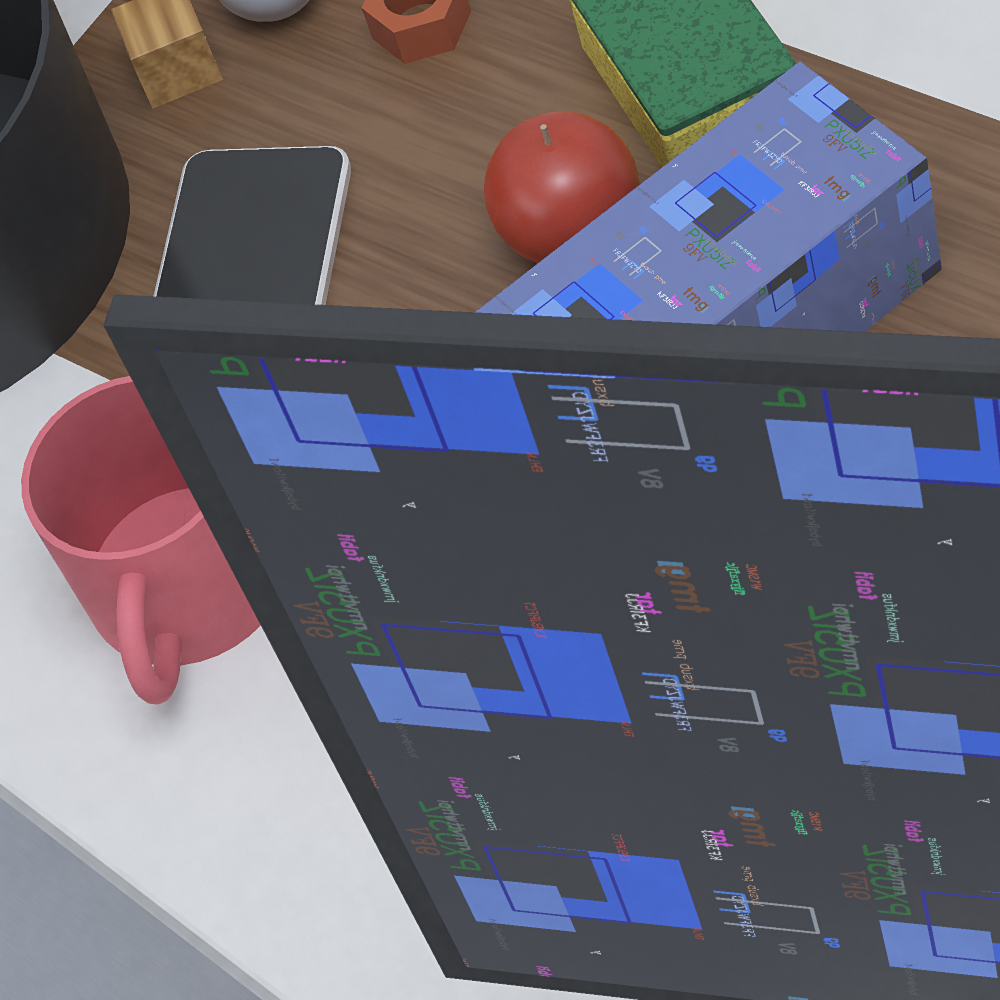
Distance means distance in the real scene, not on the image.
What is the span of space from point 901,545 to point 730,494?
3.7cm

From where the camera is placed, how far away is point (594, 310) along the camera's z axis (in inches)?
43.53

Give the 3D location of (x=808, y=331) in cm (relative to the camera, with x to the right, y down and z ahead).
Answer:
(5.9, -3.2, 57.8)

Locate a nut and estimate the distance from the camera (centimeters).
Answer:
(416, 28), 127.2 centimeters

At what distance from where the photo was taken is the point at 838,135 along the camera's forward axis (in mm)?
1127

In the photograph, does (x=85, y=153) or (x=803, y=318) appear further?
(x=85, y=153)

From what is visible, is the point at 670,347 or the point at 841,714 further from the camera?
the point at 841,714

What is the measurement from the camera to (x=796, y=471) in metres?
0.608

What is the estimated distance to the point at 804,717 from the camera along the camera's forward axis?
69.7 centimetres

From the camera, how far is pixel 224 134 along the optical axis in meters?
1.287

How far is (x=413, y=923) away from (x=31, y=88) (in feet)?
1.177

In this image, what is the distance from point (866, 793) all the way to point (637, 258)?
424 mm

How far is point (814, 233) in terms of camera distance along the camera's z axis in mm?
1104

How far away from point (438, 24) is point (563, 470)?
676 mm

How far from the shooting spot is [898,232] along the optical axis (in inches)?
44.63

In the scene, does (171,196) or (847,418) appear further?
(171,196)

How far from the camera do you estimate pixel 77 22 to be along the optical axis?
4.404 ft

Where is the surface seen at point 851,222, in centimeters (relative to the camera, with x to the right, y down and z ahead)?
(13.0, -10.2, 110.8)
